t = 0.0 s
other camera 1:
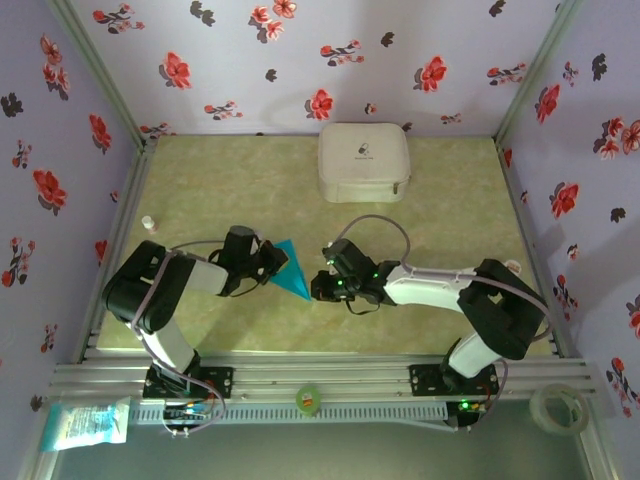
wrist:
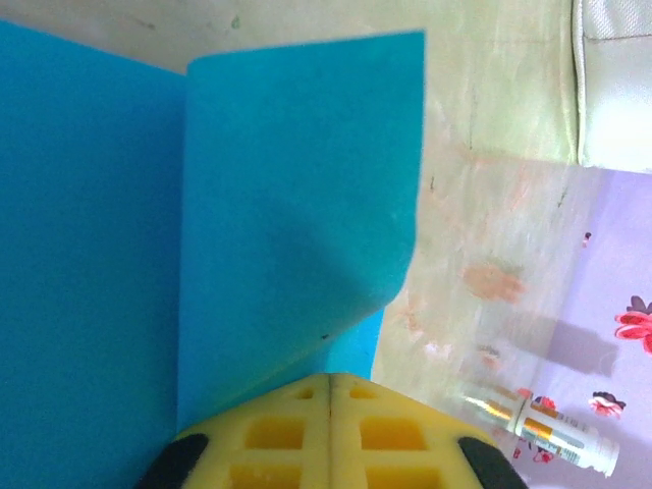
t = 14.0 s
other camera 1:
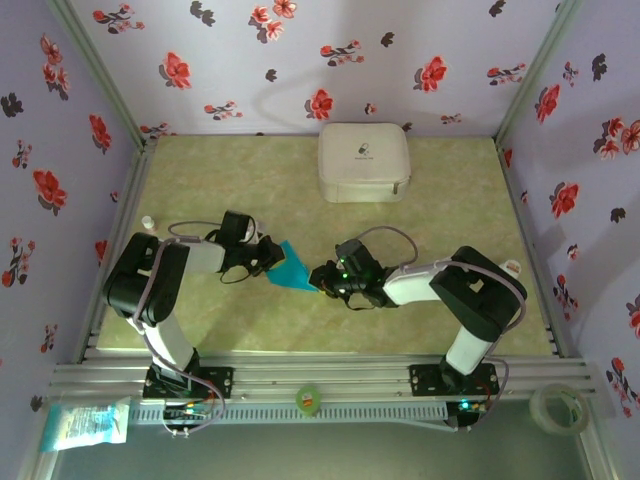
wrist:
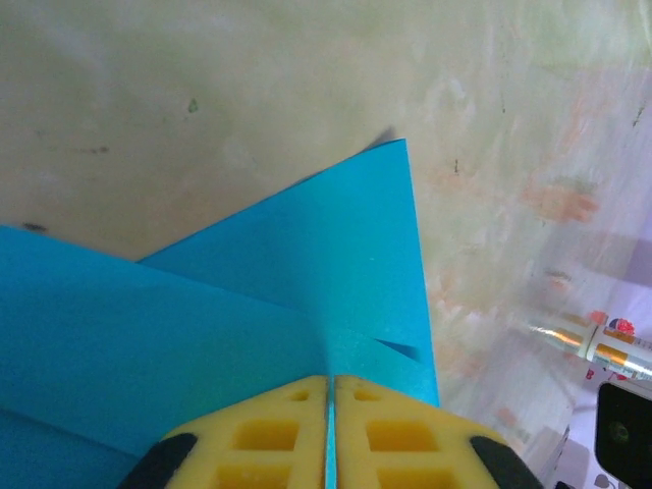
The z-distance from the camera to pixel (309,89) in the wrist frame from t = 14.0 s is 6.7 centimetres.
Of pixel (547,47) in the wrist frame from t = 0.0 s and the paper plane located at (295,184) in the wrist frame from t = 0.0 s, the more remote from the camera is pixel (547,47) in the wrist frame from t = 0.0 s.
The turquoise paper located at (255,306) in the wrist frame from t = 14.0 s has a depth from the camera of 7.1 centimetres.
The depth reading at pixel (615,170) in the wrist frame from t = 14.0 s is 29.3 centimetres.
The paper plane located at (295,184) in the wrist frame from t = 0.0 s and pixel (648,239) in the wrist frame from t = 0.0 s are 77.3 centimetres apart.
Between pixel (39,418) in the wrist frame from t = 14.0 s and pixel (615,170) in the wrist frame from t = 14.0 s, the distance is 35.7 centimetres.
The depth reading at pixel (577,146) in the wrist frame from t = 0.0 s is 32.8 centimetres.
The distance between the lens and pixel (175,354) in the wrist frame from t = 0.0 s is 6.2 centimetres.
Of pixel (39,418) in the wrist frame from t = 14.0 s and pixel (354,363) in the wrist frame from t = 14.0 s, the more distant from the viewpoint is pixel (354,363) in the wrist frame from t = 14.0 s.
